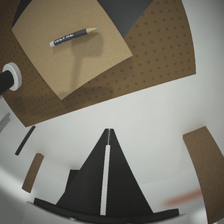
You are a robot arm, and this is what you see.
Prompt: The pencil at (72,36), relative to the gripper: left side or right side? Use a full sentence.
Response: The pencil at (72,36) lies to the gripper's left.

Prompt: Tell me if the box at (73,53) is further right than the fingers.
Response: No

